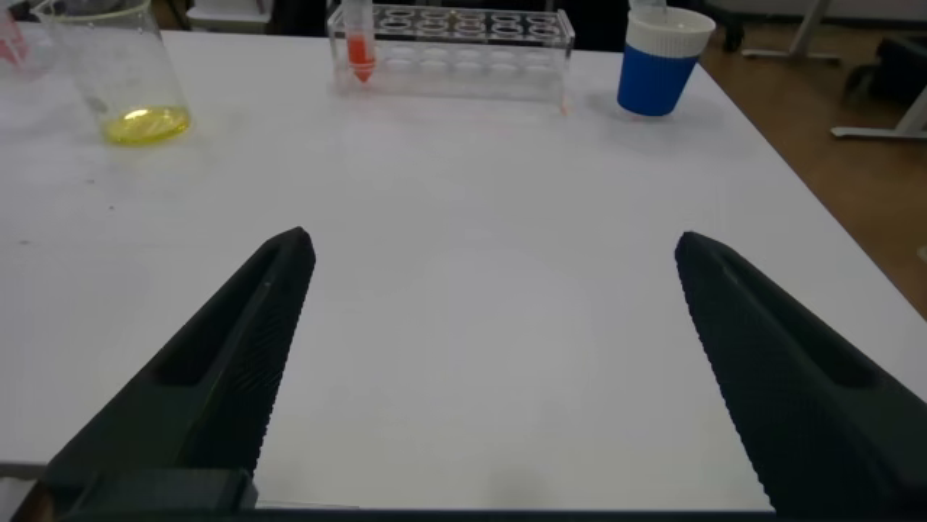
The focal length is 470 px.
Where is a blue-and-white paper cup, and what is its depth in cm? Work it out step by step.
Position in the image: (668, 35)
Edges: (624, 56), (693, 66)
Size in pixels = √((693 - 624)² + (66 - 56)²) = 70 px
True size ≈ 6.3 cm
Distance from the camera = focal length × true size / size in pixels = 470 × 6.3 / 70 = 42.3 cm
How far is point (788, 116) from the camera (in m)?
2.118
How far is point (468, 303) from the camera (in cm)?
29.7
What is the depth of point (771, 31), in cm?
302.7
